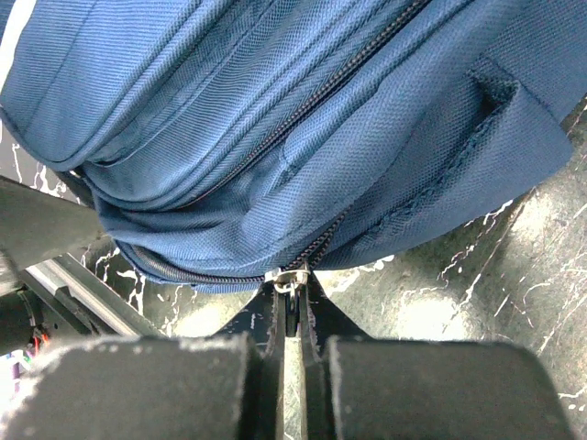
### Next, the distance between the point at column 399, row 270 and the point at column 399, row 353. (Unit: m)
0.161 metres

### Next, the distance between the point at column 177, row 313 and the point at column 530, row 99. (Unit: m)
0.253 metres

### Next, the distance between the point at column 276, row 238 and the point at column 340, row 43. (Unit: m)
0.053 metres

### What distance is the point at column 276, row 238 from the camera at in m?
0.102 metres

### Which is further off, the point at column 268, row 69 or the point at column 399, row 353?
the point at column 268, row 69

